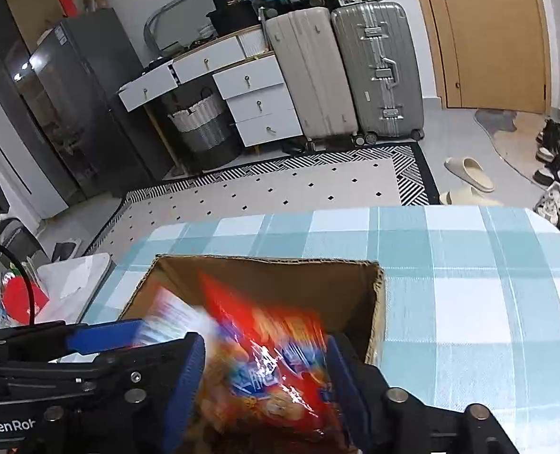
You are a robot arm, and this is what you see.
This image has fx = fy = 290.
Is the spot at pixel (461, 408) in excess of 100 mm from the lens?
Yep.
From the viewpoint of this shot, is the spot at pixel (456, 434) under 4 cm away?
Nope.
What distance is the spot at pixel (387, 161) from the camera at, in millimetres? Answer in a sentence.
In camera coordinates, the spot at pixel (387, 161) has a depth of 1287 mm.
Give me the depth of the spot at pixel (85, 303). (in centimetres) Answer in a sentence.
Seen from the camera, the spot at pixel (85, 303) lies at a depth of 57.5 cm.
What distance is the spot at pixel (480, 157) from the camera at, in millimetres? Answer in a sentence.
The z-distance from the camera to the spot at pixel (480, 157) is 1123 mm.
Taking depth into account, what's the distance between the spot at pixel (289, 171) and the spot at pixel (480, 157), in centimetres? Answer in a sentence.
The spot at pixel (289, 171) and the spot at pixel (480, 157) are 96.9 cm apart.
